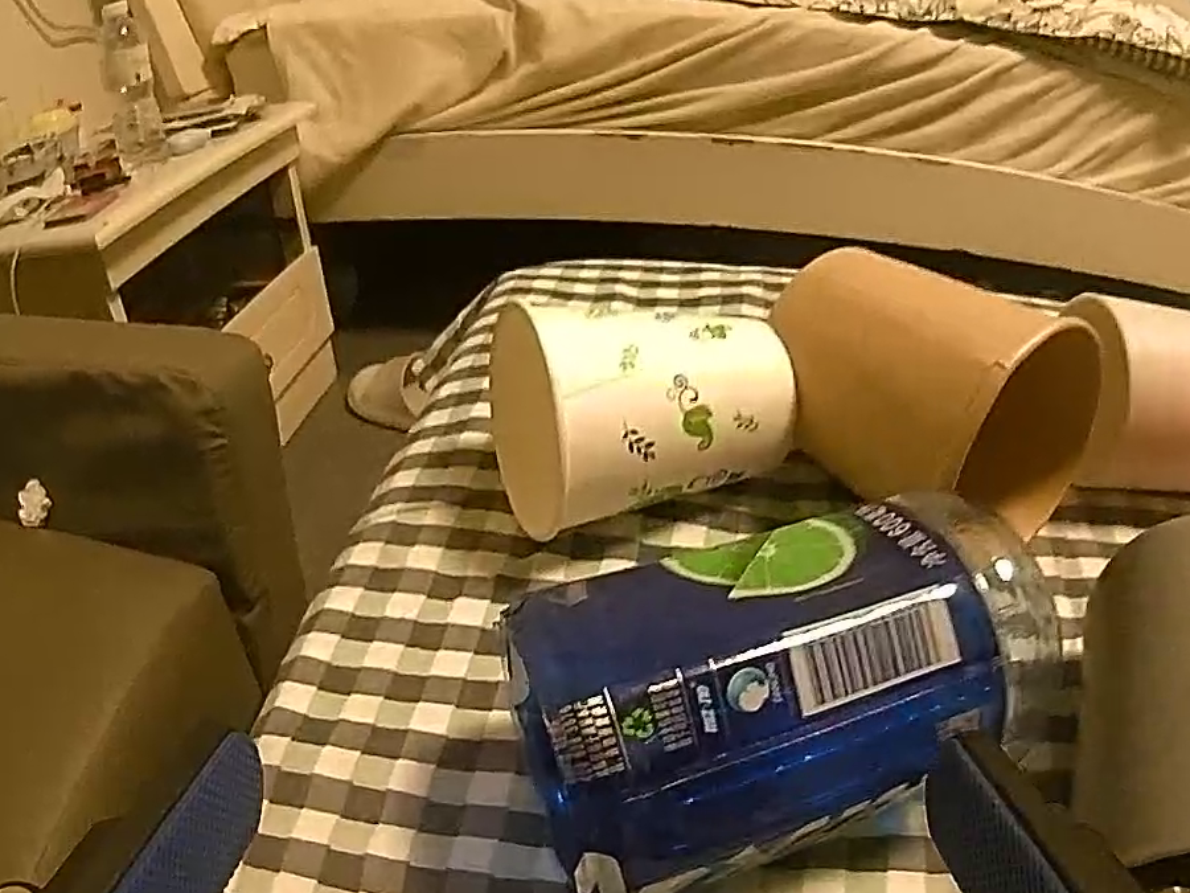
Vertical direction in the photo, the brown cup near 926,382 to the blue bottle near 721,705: down.
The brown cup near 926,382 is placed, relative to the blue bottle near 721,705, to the right in this shot.
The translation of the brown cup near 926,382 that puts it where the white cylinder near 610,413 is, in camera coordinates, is 8.4 cm to the left, 0.8 cm down and 1.4 cm forward.
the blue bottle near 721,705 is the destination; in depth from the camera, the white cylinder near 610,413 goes closer
